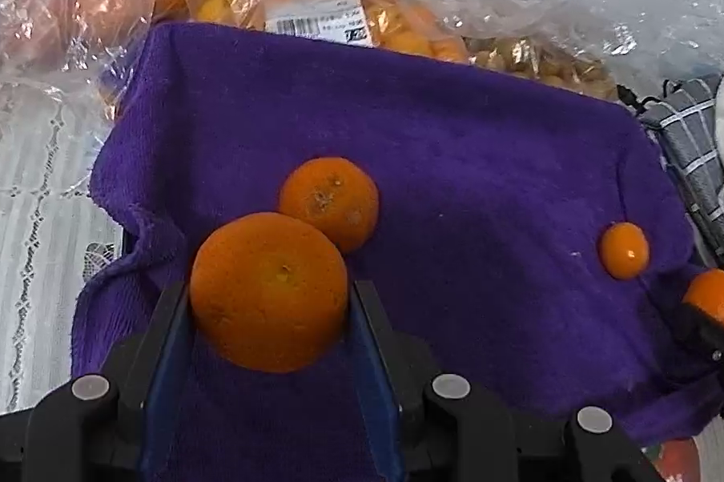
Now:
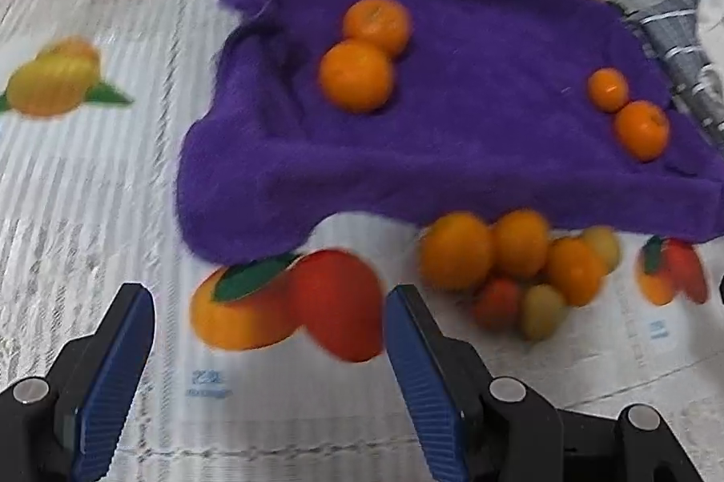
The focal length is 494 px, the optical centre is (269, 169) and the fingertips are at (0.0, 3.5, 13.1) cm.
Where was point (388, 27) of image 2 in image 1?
[343, 209]
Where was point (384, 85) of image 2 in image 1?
[328, 312]
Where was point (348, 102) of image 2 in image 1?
[268, 366]
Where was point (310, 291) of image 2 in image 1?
out of view
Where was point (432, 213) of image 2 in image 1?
out of view
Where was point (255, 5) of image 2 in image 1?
[132, 225]
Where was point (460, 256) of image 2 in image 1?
out of view
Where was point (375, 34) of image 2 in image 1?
[323, 222]
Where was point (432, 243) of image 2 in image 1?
out of view
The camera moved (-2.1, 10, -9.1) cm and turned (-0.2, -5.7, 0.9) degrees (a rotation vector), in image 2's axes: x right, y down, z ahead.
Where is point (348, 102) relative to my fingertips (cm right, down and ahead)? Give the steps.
In image 1: (268, 366)
Lens distortion: small
With the camera's turn undone = (268, 366) rotated by (0.2, 5.7, -0.9) degrees = (320, 365)
Parallax in y = 365 - 102 = 263 px
Pixels from centre = 365 - 169 = 196 px
Depth = (focal length · move down - pixels from centre · move ahead) / parallax = (494 · 10 - 196 · (-9.1)) / 263 = (4940 - (-1783.6)) / 263 = 6723.6 / 263 = 25.6 cm
Right of the camera = (x - centre x) · depth / focal length = (348 - 269) · 25.6 / 494 = 4.1 cm
Down from the camera = (y - centre y) · depth / focal length = (102 - 169) · 25.6 / 494 = -3.5 cm
Offset = (right, down, depth) - fingertips = (4.1, -3.5, 25.6) - (0.0, 3.5, 13.1) = (4.1, -7.0, 12.5) cm
Between the fingers? no
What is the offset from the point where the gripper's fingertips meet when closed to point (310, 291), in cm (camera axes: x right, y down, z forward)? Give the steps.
In image 1: out of view, so can't triangulate
Depth by eye ≈ 20.3 cm
Right of the camera ≈ 1.7 cm
Down from the camera ≈ 5.2 cm
Offset = (right, down, depth) - fingertips = (1.7, 5.2, 20.3) - (0.0, 3.5, 13.1) = (1.7, 1.7, 7.2) cm
Between the fingers? no
